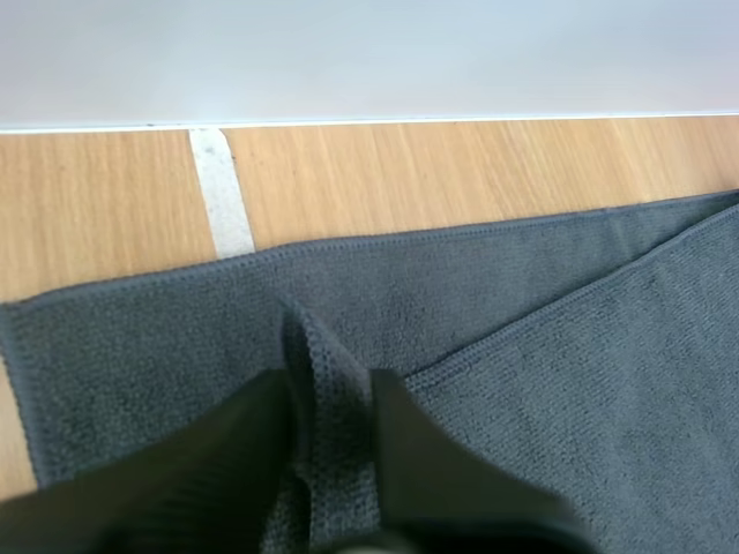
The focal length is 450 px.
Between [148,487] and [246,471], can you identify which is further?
[246,471]

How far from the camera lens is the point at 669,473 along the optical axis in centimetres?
19.4

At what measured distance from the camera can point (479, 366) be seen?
16.6 cm

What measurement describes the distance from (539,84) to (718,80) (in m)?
0.122

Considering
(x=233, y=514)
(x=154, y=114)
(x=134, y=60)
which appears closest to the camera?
(x=233, y=514)

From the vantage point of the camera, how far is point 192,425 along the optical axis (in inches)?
3.36

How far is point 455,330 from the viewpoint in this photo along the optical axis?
0.165 m

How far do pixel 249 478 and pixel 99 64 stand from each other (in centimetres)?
10.4

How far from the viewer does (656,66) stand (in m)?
0.196

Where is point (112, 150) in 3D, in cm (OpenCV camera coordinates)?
(-7.8, -3.6, 13.0)

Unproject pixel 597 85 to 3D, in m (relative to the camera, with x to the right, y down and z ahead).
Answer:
(0.098, -0.084, 0.197)

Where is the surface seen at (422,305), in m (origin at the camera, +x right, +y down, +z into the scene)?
(0.016, 0.011, 0.161)

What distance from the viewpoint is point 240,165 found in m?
0.146

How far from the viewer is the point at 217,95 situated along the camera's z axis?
13.2cm

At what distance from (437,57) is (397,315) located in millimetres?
88

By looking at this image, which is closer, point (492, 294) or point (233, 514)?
point (233, 514)

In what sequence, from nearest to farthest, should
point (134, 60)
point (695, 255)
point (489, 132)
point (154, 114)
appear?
point (134, 60), point (154, 114), point (489, 132), point (695, 255)

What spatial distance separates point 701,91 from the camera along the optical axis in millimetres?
238

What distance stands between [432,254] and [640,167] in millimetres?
143

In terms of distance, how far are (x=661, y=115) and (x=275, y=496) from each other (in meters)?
0.275

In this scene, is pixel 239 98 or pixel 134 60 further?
pixel 239 98

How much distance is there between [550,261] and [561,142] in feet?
0.206

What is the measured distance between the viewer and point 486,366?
6.57 inches
